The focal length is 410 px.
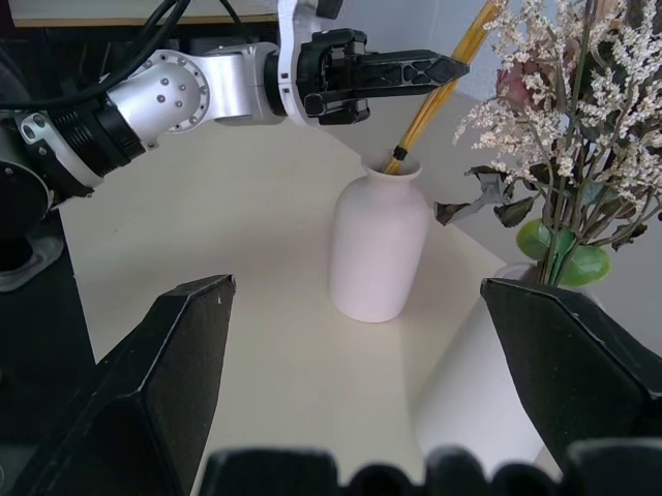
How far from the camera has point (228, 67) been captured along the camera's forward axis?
0.921 ft

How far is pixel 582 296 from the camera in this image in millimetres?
77

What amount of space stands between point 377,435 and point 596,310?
25.1 cm

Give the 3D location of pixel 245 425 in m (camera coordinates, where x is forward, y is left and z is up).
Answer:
(0.286, 0.056, -0.125)

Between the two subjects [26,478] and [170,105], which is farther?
[170,105]

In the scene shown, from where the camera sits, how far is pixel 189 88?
0.908ft

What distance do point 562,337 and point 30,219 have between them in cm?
30.1

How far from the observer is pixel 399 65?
252 millimetres

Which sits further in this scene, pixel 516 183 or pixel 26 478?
pixel 516 183

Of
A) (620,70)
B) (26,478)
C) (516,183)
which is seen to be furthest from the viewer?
(516,183)

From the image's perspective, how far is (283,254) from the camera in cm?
43.8

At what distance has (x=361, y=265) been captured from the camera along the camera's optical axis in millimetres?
334

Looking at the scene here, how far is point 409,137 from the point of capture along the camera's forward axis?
0.927ft

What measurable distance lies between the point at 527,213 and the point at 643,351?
143 mm

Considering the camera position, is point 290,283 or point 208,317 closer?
point 208,317

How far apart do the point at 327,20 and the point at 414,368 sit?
0.277 meters

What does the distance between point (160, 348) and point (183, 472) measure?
0.021 metres

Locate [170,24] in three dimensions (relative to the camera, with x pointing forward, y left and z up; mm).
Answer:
(260, 100, 144)

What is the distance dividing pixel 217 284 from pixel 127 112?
0.228 meters

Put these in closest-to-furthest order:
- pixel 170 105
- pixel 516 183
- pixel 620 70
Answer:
pixel 620 70, pixel 516 183, pixel 170 105

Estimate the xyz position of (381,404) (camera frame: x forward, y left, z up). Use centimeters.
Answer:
(31.1, -4.2, -12.0)

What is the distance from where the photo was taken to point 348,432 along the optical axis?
29.1cm

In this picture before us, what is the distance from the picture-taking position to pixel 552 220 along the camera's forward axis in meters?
0.195
